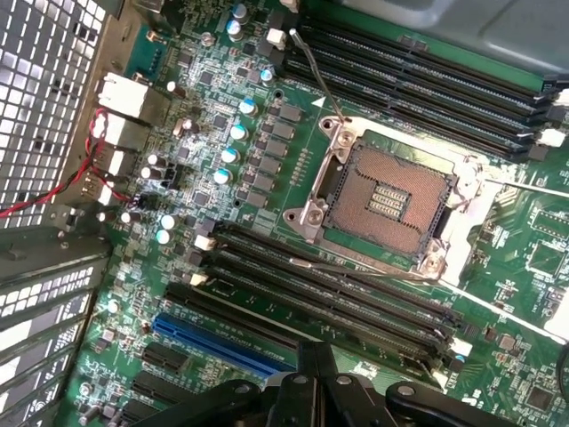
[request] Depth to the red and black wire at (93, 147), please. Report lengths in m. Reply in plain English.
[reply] Around 0.190 m.
